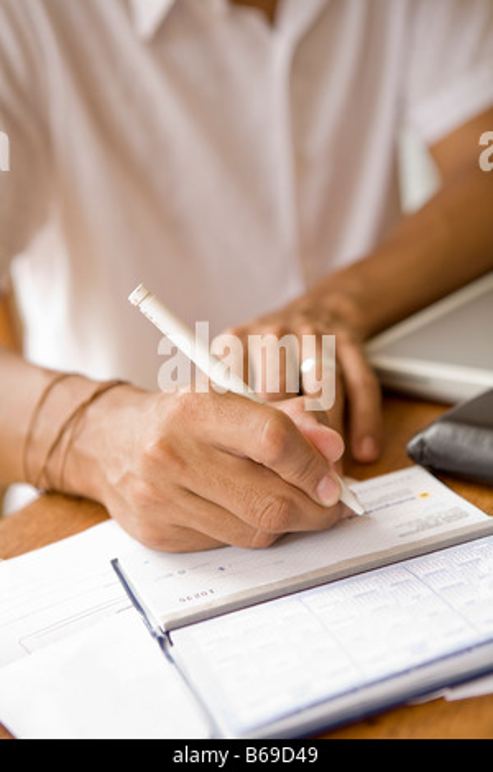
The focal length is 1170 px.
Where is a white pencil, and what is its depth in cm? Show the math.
Location: (209, 363)
Edge pixels: (133, 291), (365, 513)
Apparent size = sqrt((365 - 133)^2 + (513 - 291)^2) = 321 px
Real size ≈ 13.0 cm
Distance from the camera = focal length * real size / apparent size = 1170 * 13.0 / 321 = 47.4 cm
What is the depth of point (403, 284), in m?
0.696
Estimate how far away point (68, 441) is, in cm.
55.6
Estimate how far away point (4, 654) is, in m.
0.438
